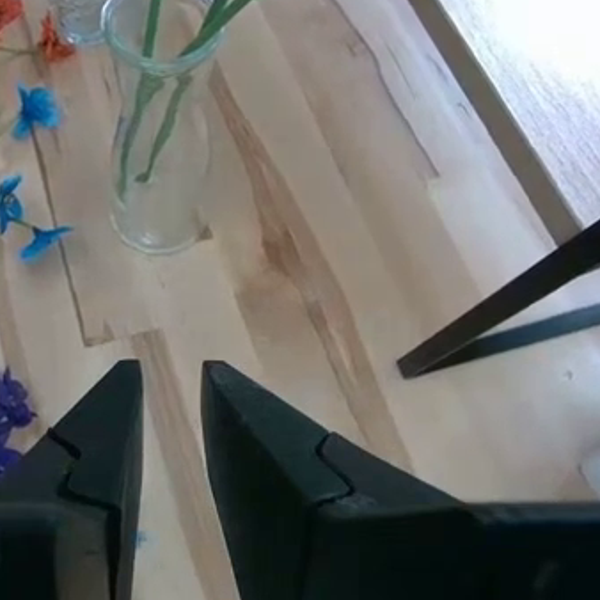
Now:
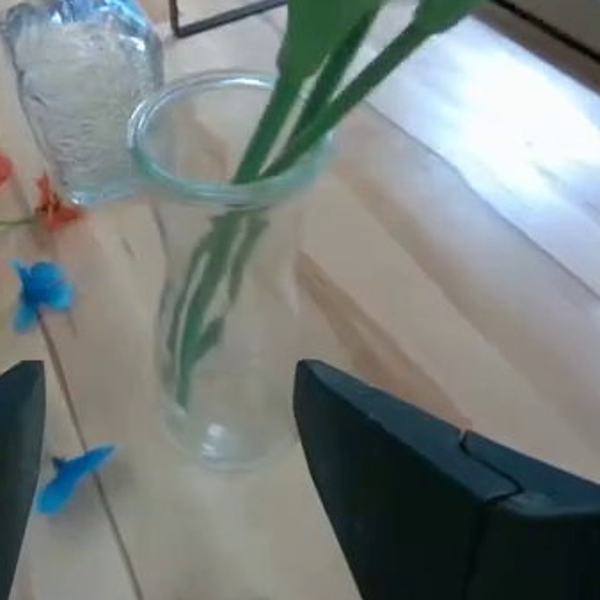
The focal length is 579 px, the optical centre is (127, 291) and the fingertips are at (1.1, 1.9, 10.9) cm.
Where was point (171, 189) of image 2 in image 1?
[125, 58]
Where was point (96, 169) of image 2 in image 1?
[88, 16]
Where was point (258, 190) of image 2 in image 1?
[179, 62]
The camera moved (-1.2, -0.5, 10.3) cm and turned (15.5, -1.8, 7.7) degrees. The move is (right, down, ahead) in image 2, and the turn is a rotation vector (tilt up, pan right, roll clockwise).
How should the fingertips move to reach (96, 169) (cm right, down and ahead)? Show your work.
Match in image 1: (88, 16)
Lens distortion: small, but the parallax is too slight for a reliable depth
Depth by eye ≈ 29.3 cm
Right of the camera = (x − centre x) × depth / focal length = (96 − 127) × 29.3 / 579 = -1.6 cm
Down from the camera = (y − centre y) × depth / focal length = (169 − 291) × 29.3 / 579 = -6.2 cm
From the fingertips = (right, down, depth) − fingertips = (-1.6, -6.2, 29.3) − (1.1, 1.9, 10.9) = (-2.7, -8.1, 18.4) cm
Is that point where the fingertips would close? no
